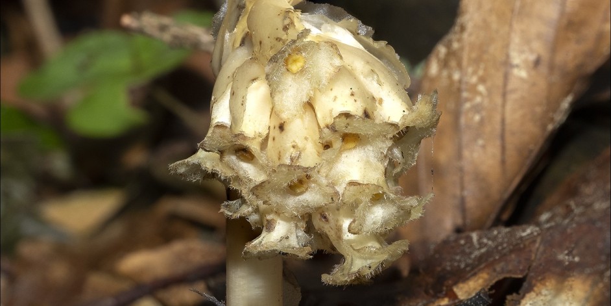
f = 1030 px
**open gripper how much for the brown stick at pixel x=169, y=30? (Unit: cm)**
0.4 centimeters.

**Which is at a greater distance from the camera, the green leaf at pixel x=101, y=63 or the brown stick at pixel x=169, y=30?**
The green leaf.

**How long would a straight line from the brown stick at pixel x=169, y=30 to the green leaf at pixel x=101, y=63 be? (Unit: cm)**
4.6 centimeters.

